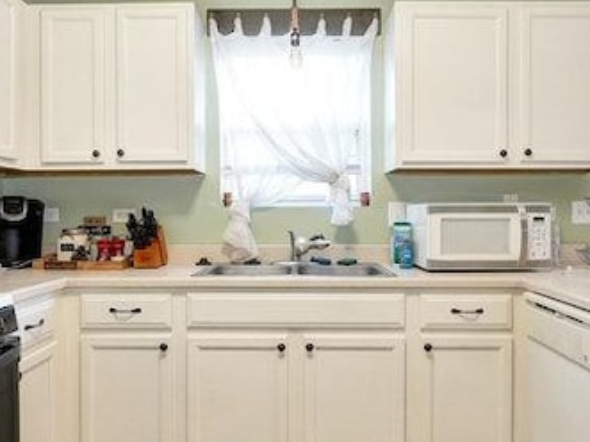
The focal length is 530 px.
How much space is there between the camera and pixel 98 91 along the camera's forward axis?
2475 mm

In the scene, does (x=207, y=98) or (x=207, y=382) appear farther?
(x=207, y=98)

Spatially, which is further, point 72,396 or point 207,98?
point 207,98

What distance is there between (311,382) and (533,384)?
2.85ft

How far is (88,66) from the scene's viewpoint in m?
2.48

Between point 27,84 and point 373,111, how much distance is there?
1709mm

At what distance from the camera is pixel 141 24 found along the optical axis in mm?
2478

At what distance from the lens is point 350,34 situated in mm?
2794

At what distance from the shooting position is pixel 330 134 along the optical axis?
9.10 feet

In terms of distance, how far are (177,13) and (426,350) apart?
6.17ft

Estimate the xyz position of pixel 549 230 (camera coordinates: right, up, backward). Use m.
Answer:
(1.12, -0.04, -2.33)

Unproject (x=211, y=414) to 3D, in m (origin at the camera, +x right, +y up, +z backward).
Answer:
(-0.34, -0.79, -2.13)

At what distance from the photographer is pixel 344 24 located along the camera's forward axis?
2777 mm

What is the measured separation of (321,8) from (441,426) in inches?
83.1

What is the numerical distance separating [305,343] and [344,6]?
5.81ft

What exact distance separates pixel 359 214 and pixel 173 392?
1306mm

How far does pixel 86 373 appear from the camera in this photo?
2131 mm

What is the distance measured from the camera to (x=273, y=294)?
2.13 m

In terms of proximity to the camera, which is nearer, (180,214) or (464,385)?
(464,385)

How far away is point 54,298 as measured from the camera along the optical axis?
6.82ft

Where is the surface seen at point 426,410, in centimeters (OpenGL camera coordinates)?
(54, -77, -214)
